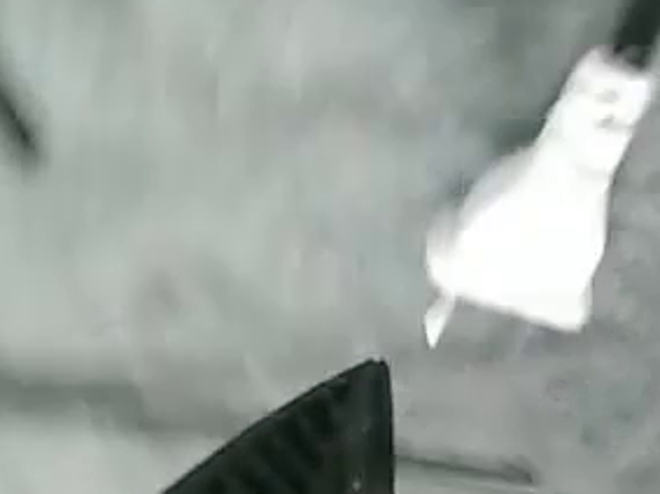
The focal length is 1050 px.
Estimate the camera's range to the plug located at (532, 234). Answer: 14.9 centimetres.
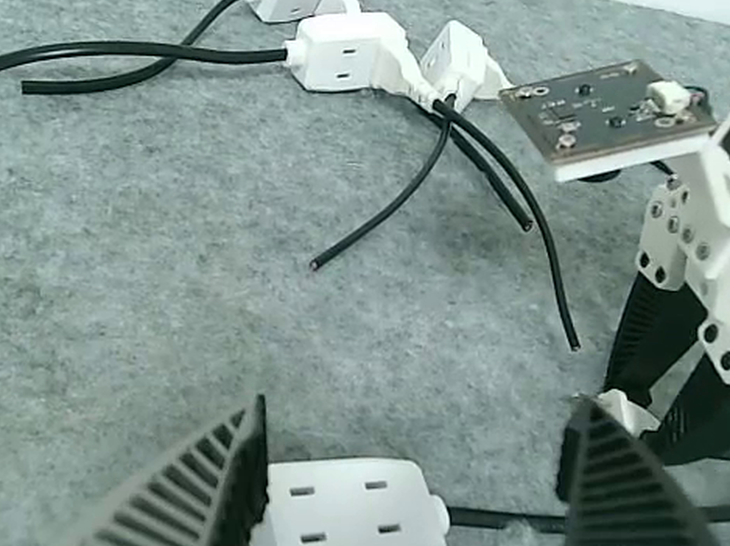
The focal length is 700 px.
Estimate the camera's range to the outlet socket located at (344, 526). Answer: 17.2 centimetres.
